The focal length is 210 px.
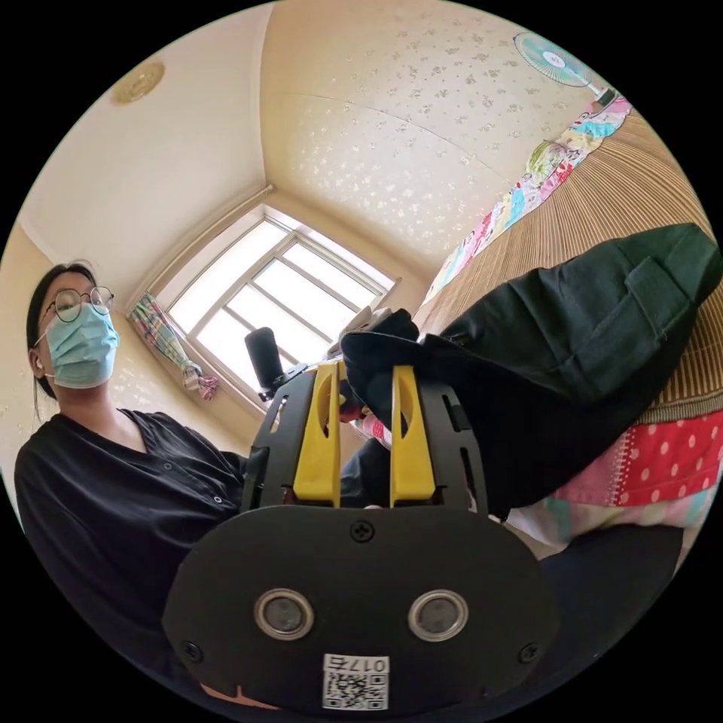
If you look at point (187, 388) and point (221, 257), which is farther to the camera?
point (221, 257)

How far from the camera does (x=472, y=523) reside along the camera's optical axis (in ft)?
0.14

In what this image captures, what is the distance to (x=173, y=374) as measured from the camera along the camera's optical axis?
1.54 metres

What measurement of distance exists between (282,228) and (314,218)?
1.592ft

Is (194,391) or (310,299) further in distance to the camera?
(310,299)

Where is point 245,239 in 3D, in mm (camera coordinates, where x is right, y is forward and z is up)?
(-1547, 2243, 1714)

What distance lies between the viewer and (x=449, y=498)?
0.180ft

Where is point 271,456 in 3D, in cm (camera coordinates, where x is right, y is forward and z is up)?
(-3.3, 6.8, -3.2)

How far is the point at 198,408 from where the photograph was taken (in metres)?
1.55

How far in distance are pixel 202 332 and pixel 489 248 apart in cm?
262.8

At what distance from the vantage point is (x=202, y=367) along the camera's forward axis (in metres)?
1.70

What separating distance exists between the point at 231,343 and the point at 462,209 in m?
2.50

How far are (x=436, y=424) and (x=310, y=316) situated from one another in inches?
88.79

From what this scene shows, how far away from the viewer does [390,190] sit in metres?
1.50

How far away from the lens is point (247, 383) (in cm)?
190.0

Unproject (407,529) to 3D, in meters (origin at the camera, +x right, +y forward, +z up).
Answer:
(0.011, 0.043, -0.041)

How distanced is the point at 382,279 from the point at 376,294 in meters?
0.20

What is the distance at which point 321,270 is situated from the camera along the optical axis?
2.31 metres

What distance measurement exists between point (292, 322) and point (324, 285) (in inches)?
22.40

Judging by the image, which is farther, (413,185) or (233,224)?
(233,224)

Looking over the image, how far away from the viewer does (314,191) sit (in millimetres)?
1923
